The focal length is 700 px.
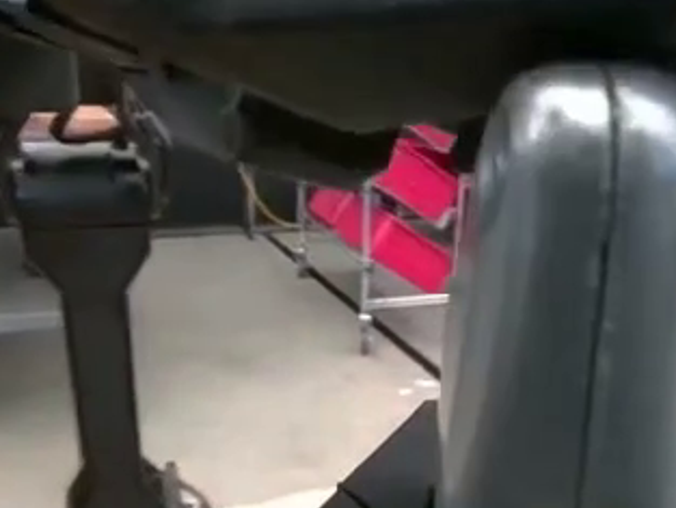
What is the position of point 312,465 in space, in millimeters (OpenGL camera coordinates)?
(-76, -653, -2137)

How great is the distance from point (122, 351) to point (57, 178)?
0.12 metres

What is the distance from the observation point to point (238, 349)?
117.93 inches

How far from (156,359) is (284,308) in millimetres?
782

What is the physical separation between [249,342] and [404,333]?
69.6 centimetres

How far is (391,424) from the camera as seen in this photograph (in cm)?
237.5

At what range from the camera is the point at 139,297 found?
11.821 feet

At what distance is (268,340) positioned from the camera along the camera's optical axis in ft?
10.11

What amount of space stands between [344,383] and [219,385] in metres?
0.47

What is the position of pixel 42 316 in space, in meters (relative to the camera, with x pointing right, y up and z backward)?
(-0.903, -0.200, -2.275)

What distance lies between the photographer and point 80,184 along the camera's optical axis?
1.396ft

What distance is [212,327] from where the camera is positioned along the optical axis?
3.21 metres

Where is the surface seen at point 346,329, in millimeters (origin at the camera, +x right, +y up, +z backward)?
(48, -350, -3213)

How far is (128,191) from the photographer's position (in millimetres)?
434

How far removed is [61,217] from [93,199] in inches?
0.80

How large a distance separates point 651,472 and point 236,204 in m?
4.68

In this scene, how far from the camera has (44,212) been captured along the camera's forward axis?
0.42 meters

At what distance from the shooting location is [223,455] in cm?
219.1
